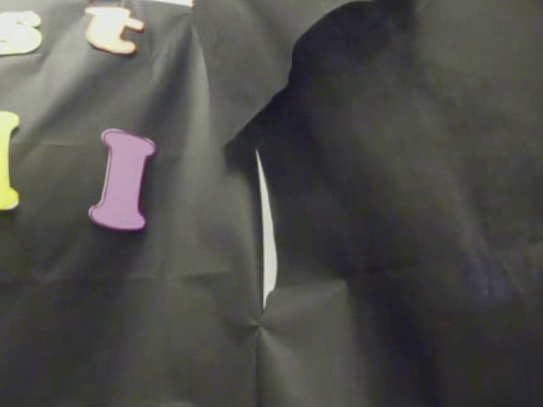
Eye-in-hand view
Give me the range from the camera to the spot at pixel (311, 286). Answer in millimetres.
865 millimetres

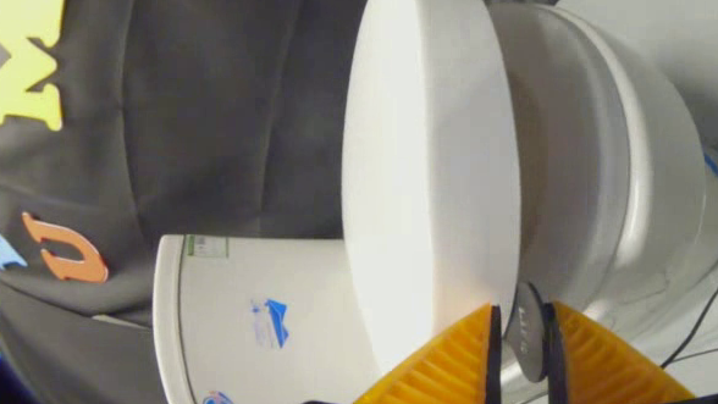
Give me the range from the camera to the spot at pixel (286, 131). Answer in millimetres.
1086 millimetres

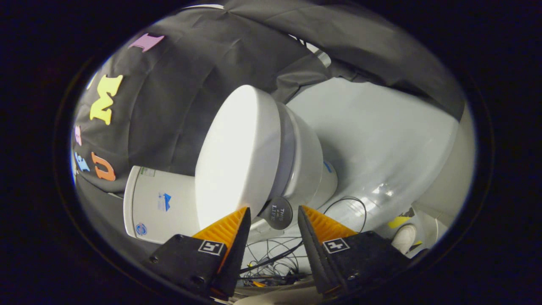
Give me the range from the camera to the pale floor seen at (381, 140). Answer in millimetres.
393 millimetres

